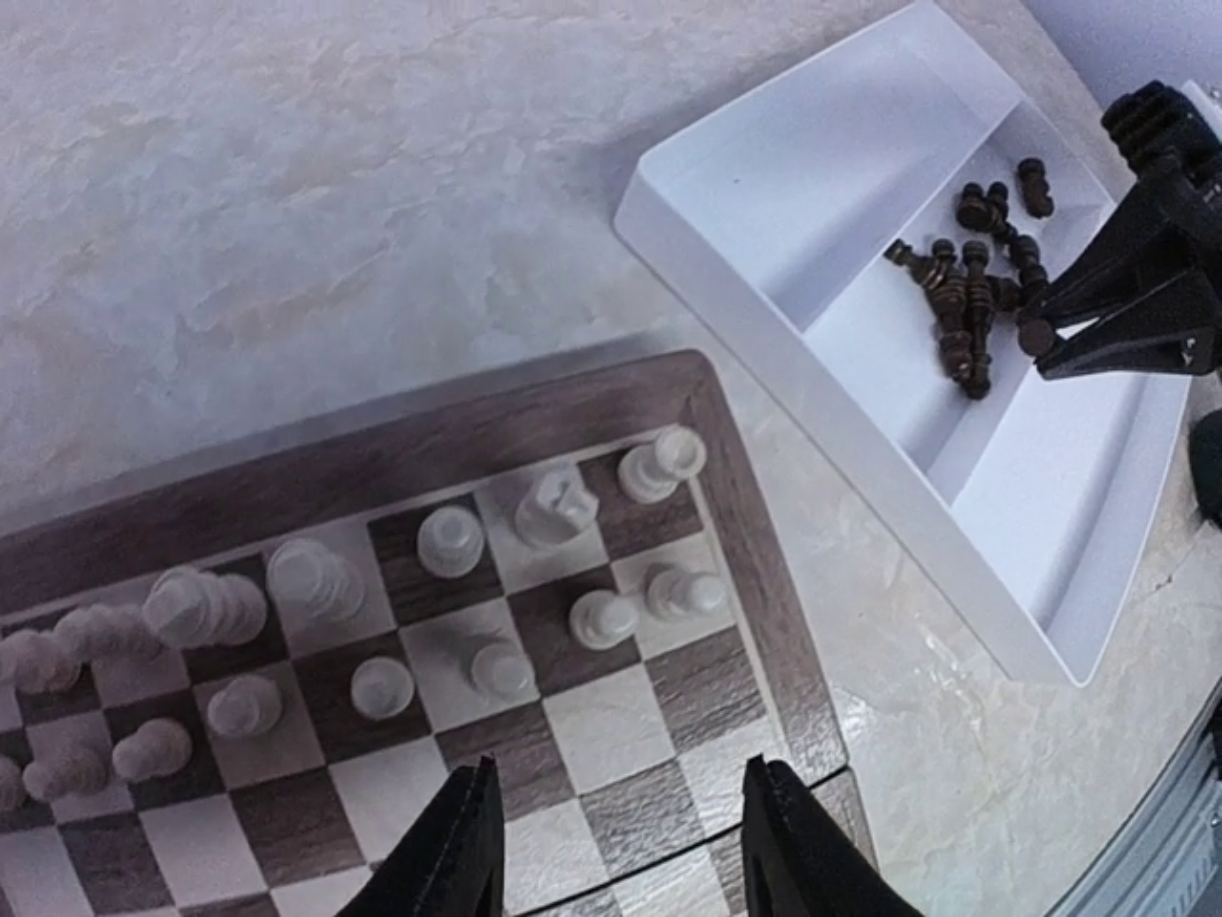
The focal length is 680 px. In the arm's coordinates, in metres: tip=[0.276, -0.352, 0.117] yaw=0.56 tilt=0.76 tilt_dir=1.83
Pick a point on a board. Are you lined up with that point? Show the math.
Board: at (621, 759)
Going straight down, the gripper lands at: (536, 726)
Error right in the image ≈ 0.024 m
Error up in the image ≈ -0.011 m
Image right, in the arm's axes = (cos(yaw), sin(yaw)) = (cos(0.56), sin(0.56)) = (0.847, 0.531)
Image up, in the arm's axes = (-sin(yaw), cos(yaw)) = (-0.531, 0.847)
Move = error right × image right + error up × image up = 0.024 × (0.847, 0.531) + (-0.011) × (-0.531, 0.847) = (0.026, 0.003) m
Goal = tip + move = (0.276, -0.352) + (0.026, 0.003) = (0.302, -0.349) m
Distance to move = √(0.026² + 0.003²) = 0.026 m
Lined up (within 0.02 m)? 0.026 ≥ 0.02, so no
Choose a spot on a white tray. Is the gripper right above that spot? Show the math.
White tray: at (1020, 495)
Going straight down, the gripper lands at: (536, 726)
Error right in the image ≈ 0.220 m
Error up in the image ≈ 0.074 m
Image right, in the arm's axes = (cos(yaw), sin(yaw)) = (cos(0.56), sin(0.56)) = (0.847, 0.531)
Image up, in the arm's axes = (-sin(yaw), cos(yaw)) = (-0.531, 0.847)
Move = error right × image right + error up × image up = 0.220 × (0.847, 0.531) + 0.074 × (-0.531, 0.847) = (0.147, 0.179) m
Goal = tip + move = (0.276, -0.352) + (0.147, 0.179) = (0.423, -0.173) m
Distance to move = √(0.147² + 0.179²) = 0.232 m
Lined up (within 0.02 m)? 0.232 ≥ 0.02, so no
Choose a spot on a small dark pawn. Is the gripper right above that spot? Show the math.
Small dark pawn: at (1033, 176)
Going straight down, the gripper lands at: (536, 726)
Error right in the image ≈ 0.280 m
Error up in the image ≈ 0.259 m
Image right, in the arm's axes = (cos(yaw), sin(yaw)) = (cos(0.56), sin(0.56)) = (0.847, 0.531)
Image up, in the arm's axes = (-sin(yaw), cos(yaw)) = (-0.531, 0.847)
Move = error right × image right + error up × image up = 0.280 × (0.847, 0.531) + 0.259 × (-0.531, 0.847) = (0.100, 0.368) m
Goal = tip + move = (0.276, -0.352) + (0.100, 0.368) = (0.376, 0.016) m
Distance to move = √(0.100² + 0.368²) = 0.381 m
Lined up (within 0.02 m)? 0.381 ≥ 0.02, so no
